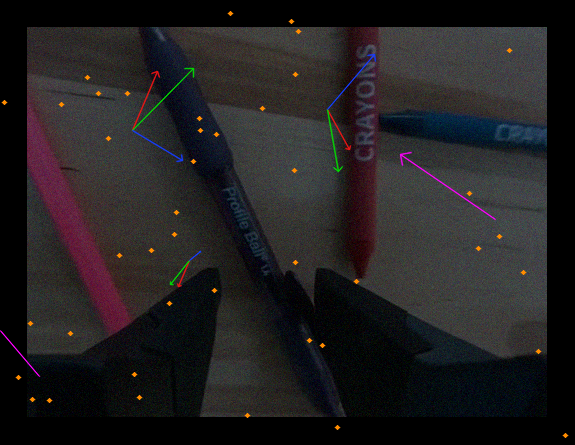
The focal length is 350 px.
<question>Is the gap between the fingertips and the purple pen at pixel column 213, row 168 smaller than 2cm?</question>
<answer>nope</answer>
